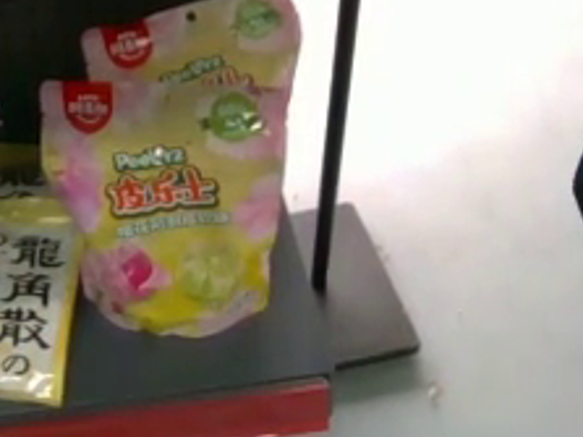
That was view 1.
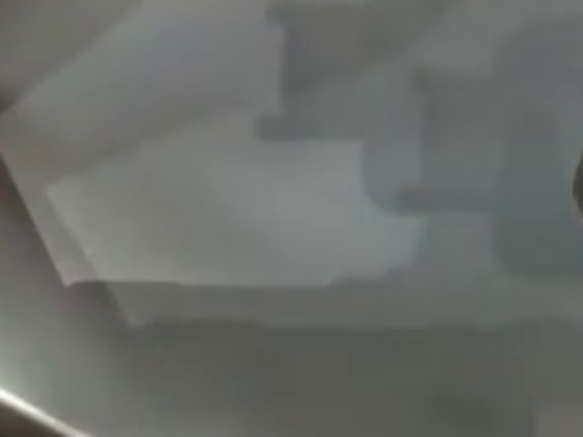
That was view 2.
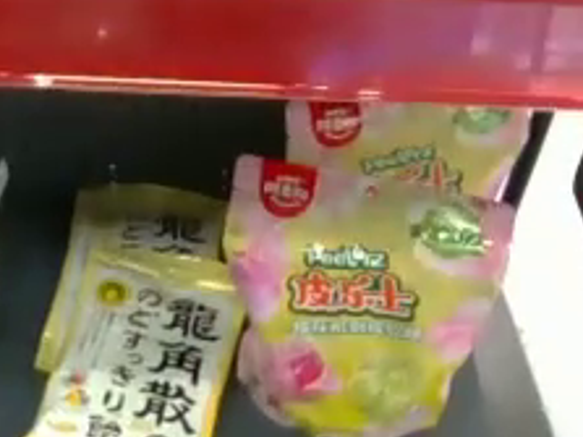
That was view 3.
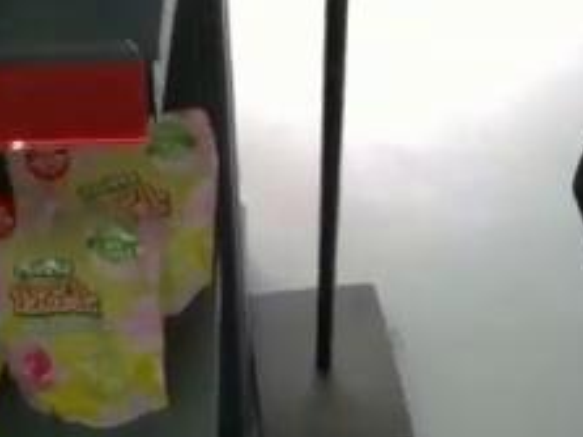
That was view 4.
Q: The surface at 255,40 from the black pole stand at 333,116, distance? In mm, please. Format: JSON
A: {"value_mm": 980}
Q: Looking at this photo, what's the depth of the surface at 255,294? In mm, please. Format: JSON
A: {"value_mm": 1426}
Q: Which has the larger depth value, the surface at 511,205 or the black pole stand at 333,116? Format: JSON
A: {"value": "surface at 511,205"}
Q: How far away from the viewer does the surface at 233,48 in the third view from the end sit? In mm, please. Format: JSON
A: {"value_mm": 149}
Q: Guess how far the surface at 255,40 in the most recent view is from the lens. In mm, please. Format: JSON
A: {"value_mm": 1936}
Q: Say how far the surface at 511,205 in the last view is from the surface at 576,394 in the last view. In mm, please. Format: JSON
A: {"value_mm": 388}
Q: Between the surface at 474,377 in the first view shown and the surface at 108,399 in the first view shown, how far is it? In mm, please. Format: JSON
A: {"value_mm": 767}
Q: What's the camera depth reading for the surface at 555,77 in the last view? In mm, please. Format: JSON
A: {"value_mm": 1862}
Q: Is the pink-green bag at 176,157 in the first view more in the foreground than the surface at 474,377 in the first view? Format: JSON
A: {"value": true}
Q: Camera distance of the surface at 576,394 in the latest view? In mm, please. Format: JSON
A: {"value_mm": 1367}
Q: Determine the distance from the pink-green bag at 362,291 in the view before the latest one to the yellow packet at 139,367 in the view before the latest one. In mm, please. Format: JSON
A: {"value_mm": 182}
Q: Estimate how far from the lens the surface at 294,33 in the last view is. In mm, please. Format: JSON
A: {"value_mm": 1962}
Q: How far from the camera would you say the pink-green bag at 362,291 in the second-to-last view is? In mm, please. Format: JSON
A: {"value_mm": 553}
